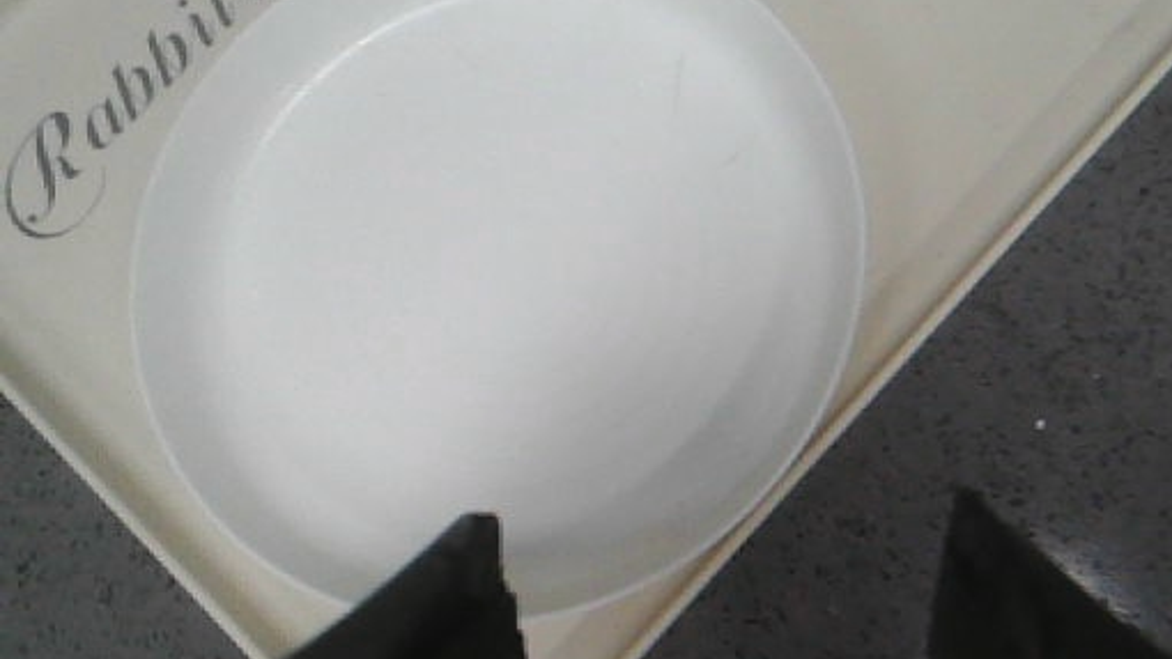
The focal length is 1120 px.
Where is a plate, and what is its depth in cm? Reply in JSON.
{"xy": [502, 216], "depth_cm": 30.1}
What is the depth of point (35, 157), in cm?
32.1
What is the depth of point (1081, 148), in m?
0.288
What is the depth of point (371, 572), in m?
0.275
